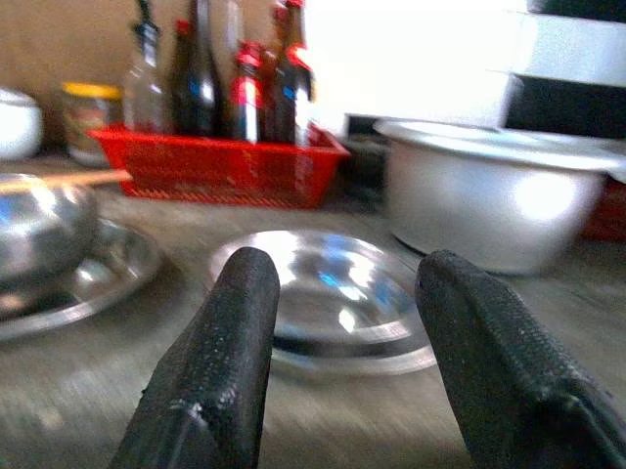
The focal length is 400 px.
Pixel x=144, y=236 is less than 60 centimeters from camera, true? yes
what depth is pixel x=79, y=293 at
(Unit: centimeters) 25.3 centimeters or so.
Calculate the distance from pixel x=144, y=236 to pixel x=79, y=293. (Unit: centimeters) Looks like 7.8 centimeters.
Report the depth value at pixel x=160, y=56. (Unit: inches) I'd say 19.8 inches.
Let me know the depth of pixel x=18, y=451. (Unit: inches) 6.9 inches, roughly.
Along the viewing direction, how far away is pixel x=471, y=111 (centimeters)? I'd say 74.1 centimeters.
